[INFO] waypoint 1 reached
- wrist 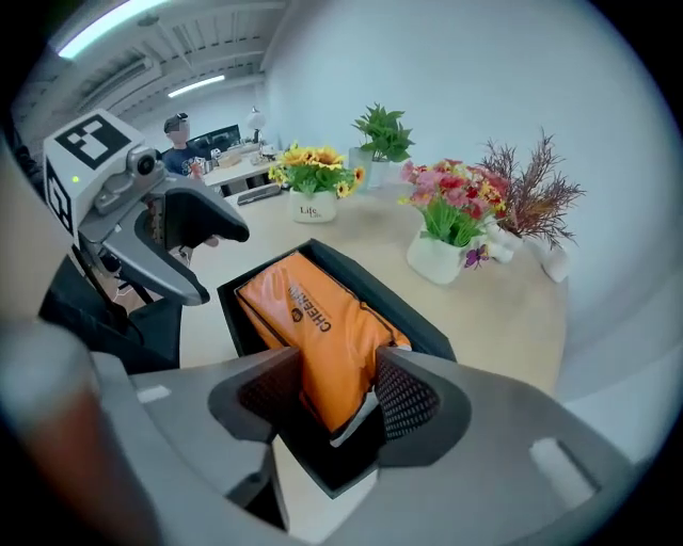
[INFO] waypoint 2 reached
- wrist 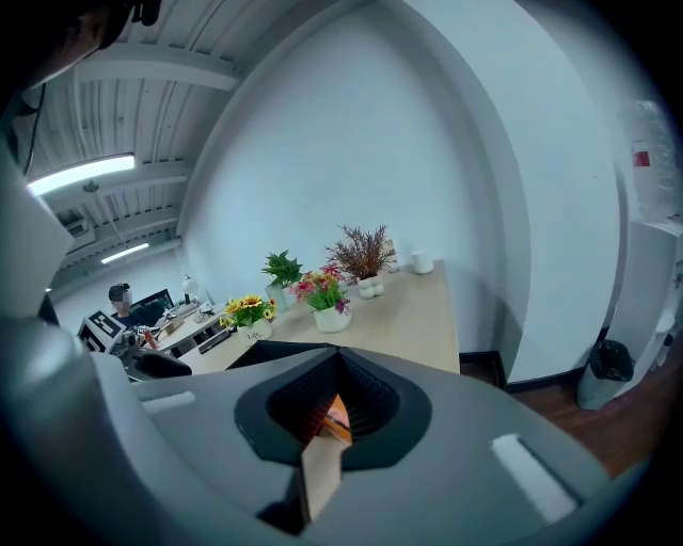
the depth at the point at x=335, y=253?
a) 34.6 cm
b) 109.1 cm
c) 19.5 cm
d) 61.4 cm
d)
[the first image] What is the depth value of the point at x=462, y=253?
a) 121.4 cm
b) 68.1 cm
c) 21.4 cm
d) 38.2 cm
c)
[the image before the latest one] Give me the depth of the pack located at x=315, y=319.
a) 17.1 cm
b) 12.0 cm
b)
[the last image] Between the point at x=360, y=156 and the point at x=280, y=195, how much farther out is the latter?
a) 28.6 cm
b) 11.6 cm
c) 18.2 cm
a)
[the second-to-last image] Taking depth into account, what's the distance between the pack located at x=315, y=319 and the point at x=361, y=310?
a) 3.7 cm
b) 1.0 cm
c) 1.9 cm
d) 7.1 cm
a)
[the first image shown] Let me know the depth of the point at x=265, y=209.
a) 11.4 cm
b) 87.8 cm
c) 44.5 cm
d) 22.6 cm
c)
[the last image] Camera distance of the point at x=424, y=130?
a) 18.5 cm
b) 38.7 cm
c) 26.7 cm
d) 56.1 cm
d)
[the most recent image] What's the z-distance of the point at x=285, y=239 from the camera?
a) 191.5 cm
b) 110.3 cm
b)
